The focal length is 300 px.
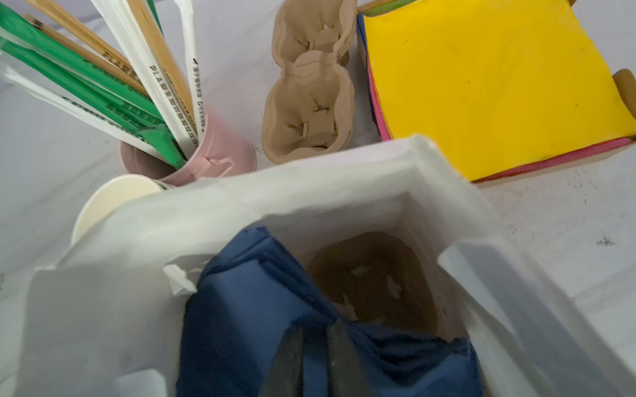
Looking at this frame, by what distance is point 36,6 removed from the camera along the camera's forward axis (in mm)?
208

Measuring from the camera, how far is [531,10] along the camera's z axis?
0.288m

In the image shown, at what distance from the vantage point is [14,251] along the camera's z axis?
0.423m

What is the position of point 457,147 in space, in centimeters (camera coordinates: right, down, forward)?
(12.8, -4.5, 27.5)

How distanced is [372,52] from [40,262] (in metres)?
0.506

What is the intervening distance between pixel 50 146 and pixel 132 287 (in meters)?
0.506

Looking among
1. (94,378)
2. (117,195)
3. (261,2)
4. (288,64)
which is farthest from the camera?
(261,2)

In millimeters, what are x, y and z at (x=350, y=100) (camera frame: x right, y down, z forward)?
(32, -91, 287)

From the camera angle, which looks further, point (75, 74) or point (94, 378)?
point (75, 74)

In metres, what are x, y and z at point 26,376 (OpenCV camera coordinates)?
(-0.074, 0.042, 0.077)

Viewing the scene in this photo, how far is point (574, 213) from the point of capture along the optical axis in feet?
0.966

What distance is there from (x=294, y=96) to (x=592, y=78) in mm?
284

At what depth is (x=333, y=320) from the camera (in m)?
0.101

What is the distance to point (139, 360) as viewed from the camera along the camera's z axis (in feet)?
0.355

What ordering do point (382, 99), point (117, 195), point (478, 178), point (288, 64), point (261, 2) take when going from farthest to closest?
point (261, 2)
point (288, 64)
point (382, 99)
point (478, 178)
point (117, 195)

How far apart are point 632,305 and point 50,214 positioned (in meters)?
0.677

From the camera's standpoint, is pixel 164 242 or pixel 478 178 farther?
pixel 478 178

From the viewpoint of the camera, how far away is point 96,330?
0.093m

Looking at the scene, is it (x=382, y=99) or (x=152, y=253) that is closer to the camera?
(x=152, y=253)

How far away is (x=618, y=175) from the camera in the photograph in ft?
0.960

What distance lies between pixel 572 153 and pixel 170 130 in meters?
0.367

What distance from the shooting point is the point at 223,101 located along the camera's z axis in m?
0.400

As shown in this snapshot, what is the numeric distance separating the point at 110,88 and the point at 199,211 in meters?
0.238
